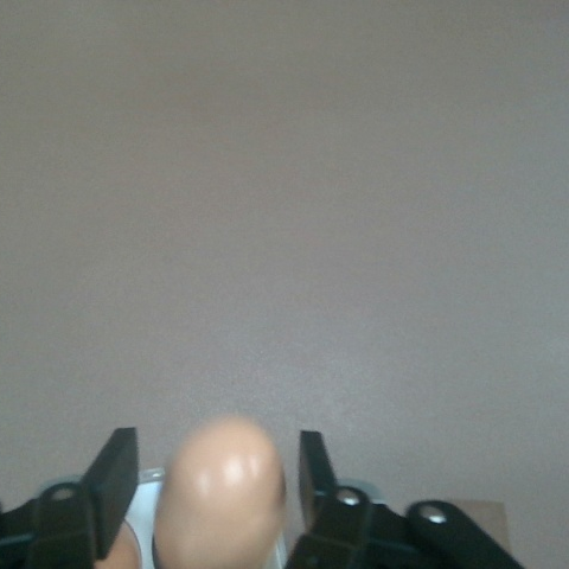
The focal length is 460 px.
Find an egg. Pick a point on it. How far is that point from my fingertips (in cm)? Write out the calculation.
Where the fingertips would meet: pixel (220, 453), depth ≈ 16.4 cm
Egg: pixel (219, 515), depth ≈ 13.5 cm
Forward = object depth - fingertip depth = 13.5 - 16.4 = -2.9 cm
Right of the fingertips ≈ 0.2 cm
Down from the fingertips ≈ 0.8 cm
Distance = √(forward² + right² + down²) = √((-2.9)² + 0.2² + 0.8²) = 3.0 cm
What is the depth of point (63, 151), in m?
0.278
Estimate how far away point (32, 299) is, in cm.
23.6
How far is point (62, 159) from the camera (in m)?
0.275
